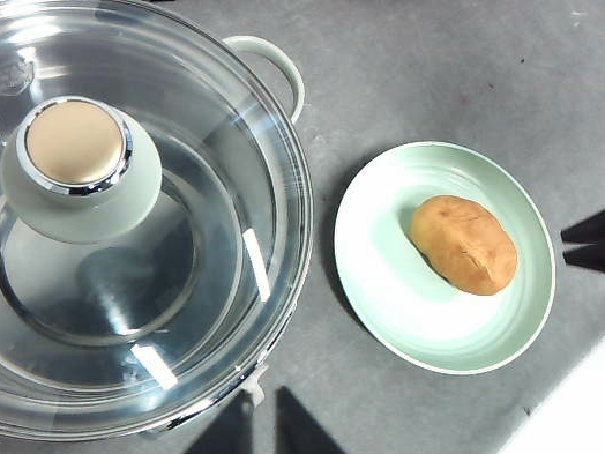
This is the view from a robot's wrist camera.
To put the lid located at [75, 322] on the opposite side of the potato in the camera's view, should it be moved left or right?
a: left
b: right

b

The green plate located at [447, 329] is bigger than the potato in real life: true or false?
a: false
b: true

b

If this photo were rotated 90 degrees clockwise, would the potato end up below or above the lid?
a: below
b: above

a

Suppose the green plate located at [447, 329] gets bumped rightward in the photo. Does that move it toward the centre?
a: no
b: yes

a

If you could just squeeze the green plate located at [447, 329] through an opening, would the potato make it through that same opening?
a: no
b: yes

b

